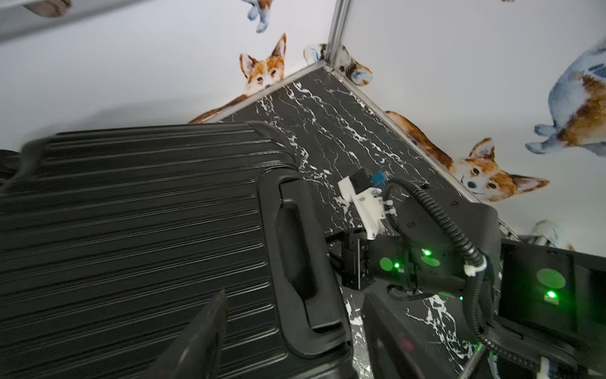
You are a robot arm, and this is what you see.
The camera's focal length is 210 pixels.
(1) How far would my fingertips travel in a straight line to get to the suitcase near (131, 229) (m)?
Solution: 0.218 m.
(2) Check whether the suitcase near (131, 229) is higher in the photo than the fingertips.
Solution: Yes.
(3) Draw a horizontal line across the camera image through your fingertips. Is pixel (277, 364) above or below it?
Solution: Below.
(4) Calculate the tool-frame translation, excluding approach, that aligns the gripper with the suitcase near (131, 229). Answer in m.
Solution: Left: 0.175 m, down: 0.052 m.
